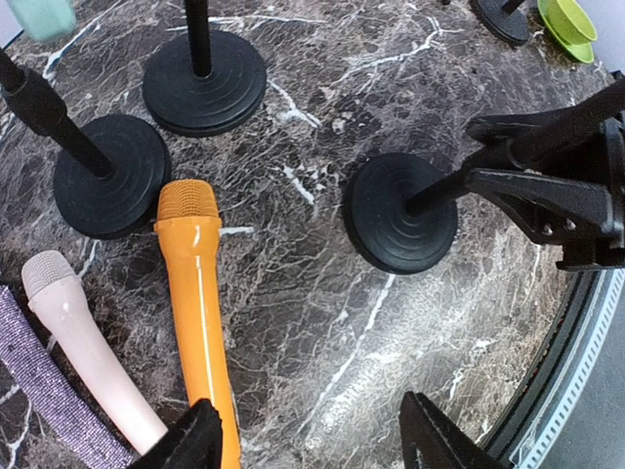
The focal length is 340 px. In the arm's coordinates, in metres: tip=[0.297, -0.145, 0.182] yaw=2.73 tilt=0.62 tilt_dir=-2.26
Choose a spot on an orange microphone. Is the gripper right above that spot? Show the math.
Orange microphone: at (195, 293)
Where the gripper would land: (269, 342)
Offset right in the image ≈ -0.054 m
Offset up in the image ≈ 0.038 m
Image right, in the arm's axes = (cos(yaw), sin(yaw)) = (cos(2.73), sin(2.73)) = (-0.916, 0.400)
Image up, in the arm's axes = (-sin(yaw), cos(yaw)) = (-0.400, -0.916)
Move = offset right · image right + offset up · image up = -0.054 · (-0.916, 0.400) + 0.038 · (-0.400, -0.916) = (0.034, -0.056) m
Target = tip + move = (0.297, -0.145) + (0.034, -0.056) = (0.331, -0.201) m
Length of the move = √(0.034² + (-0.056)²) = 0.066 m
Lined up (within 0.02 m)? 0.066 ≥ 0.02, so no
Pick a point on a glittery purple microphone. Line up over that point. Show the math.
Glittery purple microphone: at (39, 390)
Where the gripper would land: (269, 342)
Offset right in the image ≈ -0.185 m
Offset up in the image ≈ -0.045 m
Image right, in the arm's axes = (cos(yaw), sin(yaw)) = (cos(2.73), sin(2.73)) = (-0.916, 0.400)
Image up, in the arm's axes = (-sin(yaw), cos(yaw)) = (-0.400, -0.916)
Move = offset right · image right + offset up · image up = -0.185 · (-0.916, 0.400) + (-0.045) · (-0.400, -0.916) = (0.187, -0.033) m
Target = tip + move = (0.297, -0.145) + (0.187, -0.033) = (0.484, -0.178) m
Length of the move = √(0.187² + (-0.033)²) = 0.190 m
Lined up already (within 0.02 m)? 0.190 ≥ 0.02, so no
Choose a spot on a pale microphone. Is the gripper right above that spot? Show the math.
Pale microphone: at (87, 342)
Where the gripper would land: (269, 342)
Offset right in the image ≈ -0.139 m
Offset up in the image ≈ -0.002 m
Image right, in the arm's axes = (cos(yaw), sin(yaw)) = (cos(2.73), sin(2.73)) = (-0.916, 0.400)
Image up, in the arm's axes = (-sin(yaw), cos(yaw)) = (-0.400, -0.916)
Move = offset right · image right + offset up · image up = -0.139 · (-0.916, 0.400) + (-0.002) · (-0.400, -0.916) = (0.128, -0.054) m
Target = tip + move = (0.297, -0.145) + (0.128, -0.054) = (0.425, -0.199) m
Length of the move = √(0.128² + (-0.054)²) = 0.139 m
Lined up (within 0.02 m)? 0.139 ≥ 0.02, so no
